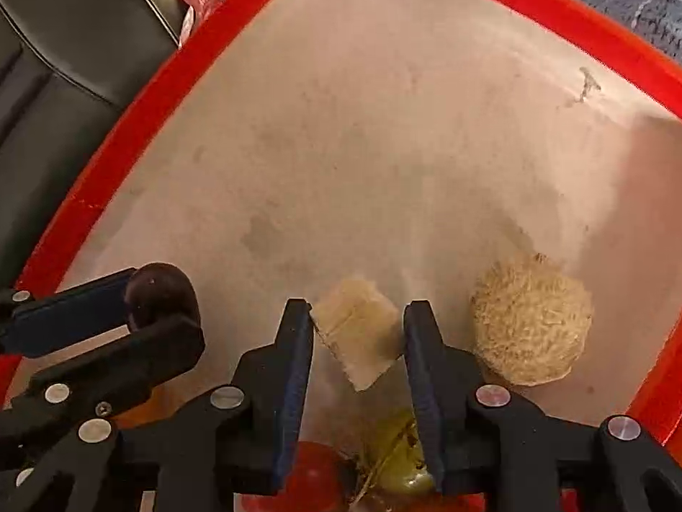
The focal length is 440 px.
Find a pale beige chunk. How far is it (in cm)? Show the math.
Location: (359, 342)
Opposite edges: (333, 286), (389, 368)
Size in pixels = √((389 − 333)² + (368 − 286)²) = 99 px
True size ≈ 2.6 cm
Depth = focal length × true size / size in pixels = 440 × 2.6 / 99 = 11.6 cm
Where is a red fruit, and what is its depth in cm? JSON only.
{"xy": [303, 490], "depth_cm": 10.1}
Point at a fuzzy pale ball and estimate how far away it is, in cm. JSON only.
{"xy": [531, 320], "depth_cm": 10.0}
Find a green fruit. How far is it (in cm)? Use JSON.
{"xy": [400, 450], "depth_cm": 10.1}
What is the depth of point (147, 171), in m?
0.173
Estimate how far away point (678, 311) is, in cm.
11.0
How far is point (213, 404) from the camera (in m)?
0.075
